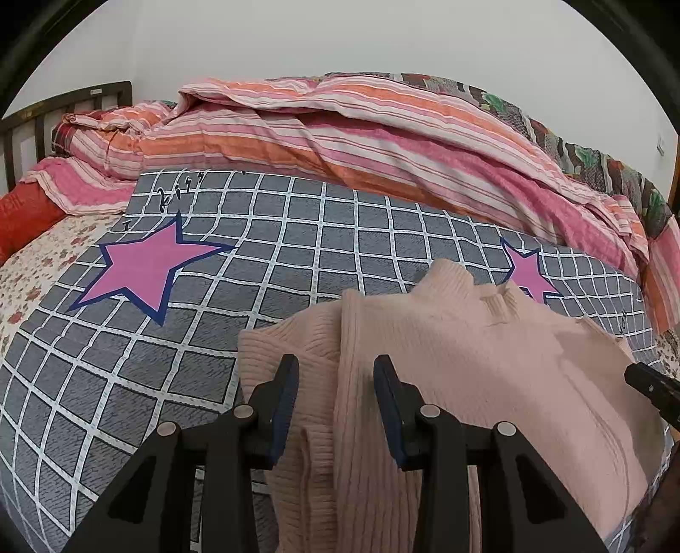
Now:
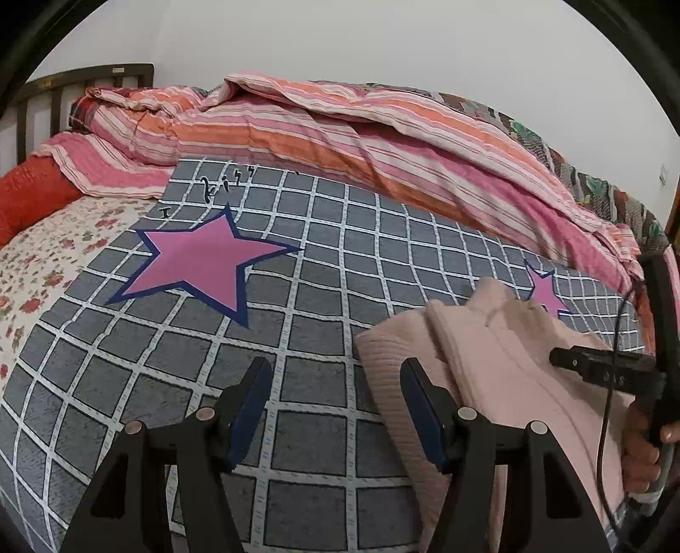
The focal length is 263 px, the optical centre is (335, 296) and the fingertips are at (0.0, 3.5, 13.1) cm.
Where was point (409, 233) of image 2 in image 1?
[357, 219]
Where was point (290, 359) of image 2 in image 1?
[187, 354]
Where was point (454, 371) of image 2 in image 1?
[343, 367]
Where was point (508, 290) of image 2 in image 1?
[472, 273]
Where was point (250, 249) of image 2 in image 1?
[186, 252]
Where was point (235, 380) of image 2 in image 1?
[141, 372]
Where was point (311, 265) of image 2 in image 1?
[239, 262]
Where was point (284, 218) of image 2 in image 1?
[228, 219]
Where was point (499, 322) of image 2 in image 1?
[449, 310]
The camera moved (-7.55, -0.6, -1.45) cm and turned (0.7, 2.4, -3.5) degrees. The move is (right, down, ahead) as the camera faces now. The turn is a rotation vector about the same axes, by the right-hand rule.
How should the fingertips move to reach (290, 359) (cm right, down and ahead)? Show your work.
Match in image 1: (187, 354)
Lens distortion: too large to triangulate
Depth ~ 15.6 cm
Right of the camera ~ -2.8 cm
Down from the camera ~ 3.9 cm
Offset = (right, down, depth) - fingertips = (-2.8, 3.9, 15.6) - (0.0, 3.5, 13.1) = (-2.8, 0.4, 2.5) cm
Between the fingers? no
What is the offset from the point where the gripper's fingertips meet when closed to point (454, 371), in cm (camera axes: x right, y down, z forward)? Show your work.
Match in image 1: (343, 367)
Lens distortion: too large to triangulate
Depth ~ 14.3 cm
Right of the camera ~ 7.2 cm
Down from the camera ~ 4.6 cm
Offset = (right, down, depth) - fingertips = (7.2, 4.6, 14.3) - (0.0, 3.5, 13.1) = (7.2, 1.1, 1.2) cm
Between the fingers? no
